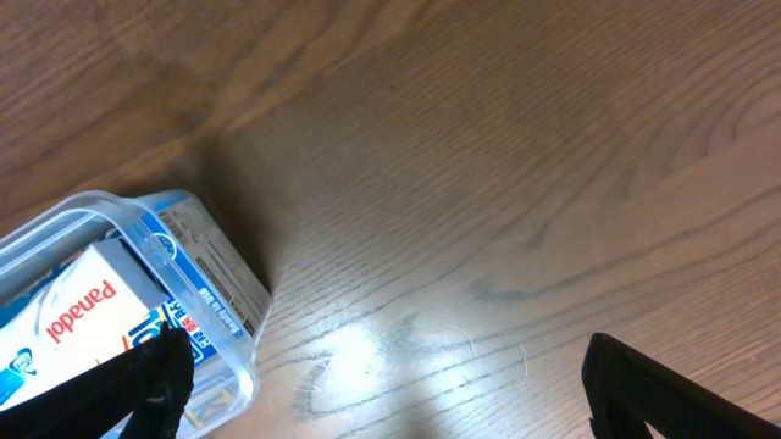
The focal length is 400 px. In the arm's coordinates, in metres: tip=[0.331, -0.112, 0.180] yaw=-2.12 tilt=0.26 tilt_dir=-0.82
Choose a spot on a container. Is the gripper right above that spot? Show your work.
Container: pixel (217, 303)
Where the gripper would land: (369, 217)
Error right in the image ≈ -0.085 m
Error up in the image ≈ -0.035 m
Image right, in the arm's axes = (cos(yaw), sin(yaw)) = (cos(-2.12), sin(-2.12)) = (-0.522, -0.853)
Image up, in the arm's axes = (-sin(yaw), cos(yaw)) = (0.853, -0.522)
Move = error right × image right + error up × image up = -0.085 × (-0.522, -0.853) + (-0.035) × (0.853, -0.522) = (0.015, 0.091) m
Target = tip + move = (0.331, -0.112) + (0.015, 0.091) = (0.346, -0.021) m
Distance to move = √(0.015² + 0.091²) = 0.092 m
Lined up (within 0.02 m)? 0.092 ≥ 0.02, so no
